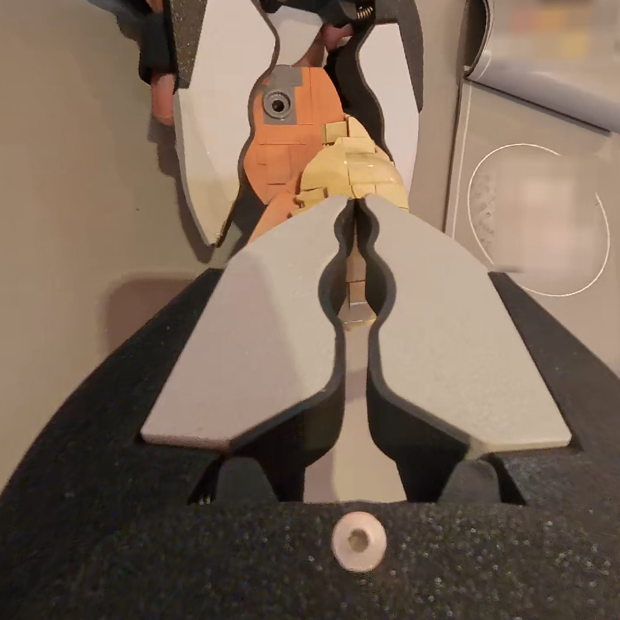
[INFO] the spot at pixel <330, 258> observed depth: 9.9 centimetres.
[INFO] nearer of the spot at pixel <508, 95> and the spot at pixel <96, 267>: The spot at pixel <96, 267>.
[INFO] depth of the spot at pixel <293, 38>: 18.1 centimetres.
[INFO] the spot at pixel <263, 67> depth estimate: 15.5 centimetres.
[INFO] viewer distance to the spot at pixel <467, 96>: 28.4 centimetres.
[INFO] the spot at pixel <566, 310> depth: 27.0 centimetres.
